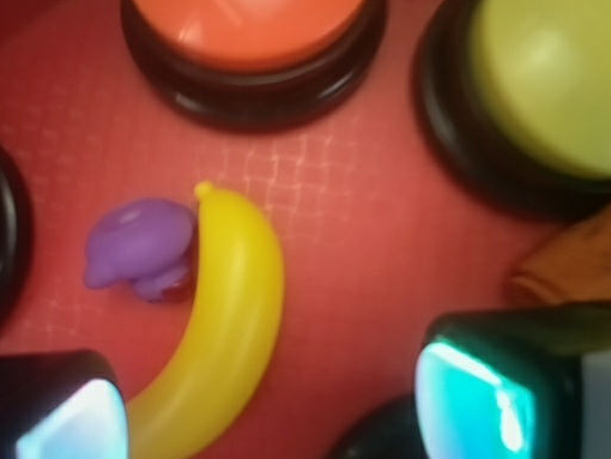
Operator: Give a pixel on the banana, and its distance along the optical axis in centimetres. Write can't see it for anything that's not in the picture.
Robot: column 218, row 318, 10.2 cm
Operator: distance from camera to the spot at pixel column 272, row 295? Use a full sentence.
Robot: The distance from the camera to the spot at pixel column 272, row 295 is 10.8 cm.
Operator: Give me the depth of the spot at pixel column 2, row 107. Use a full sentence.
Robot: The spot at pixel column 2, row 107 is at a depth of 12.2 cm.
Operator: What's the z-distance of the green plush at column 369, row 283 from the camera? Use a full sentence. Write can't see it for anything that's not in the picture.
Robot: can't see it
